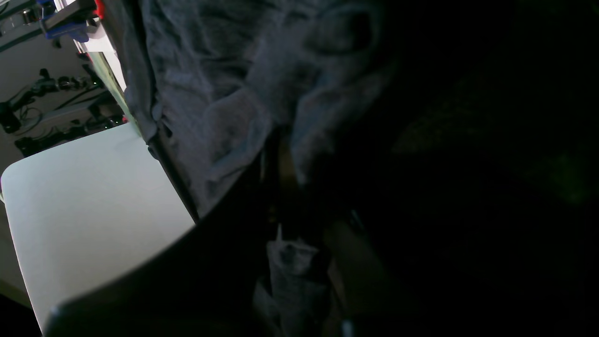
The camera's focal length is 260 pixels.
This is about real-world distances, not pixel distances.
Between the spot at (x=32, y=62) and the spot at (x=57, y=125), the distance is 1.1 m.
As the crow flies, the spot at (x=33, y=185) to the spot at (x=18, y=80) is 3.2 m.
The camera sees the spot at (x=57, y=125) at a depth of 2.7 m.
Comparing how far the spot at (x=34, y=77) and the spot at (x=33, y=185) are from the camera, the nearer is the spot at (x=33, y=185).
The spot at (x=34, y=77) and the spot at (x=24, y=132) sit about 0.8 m from each other.
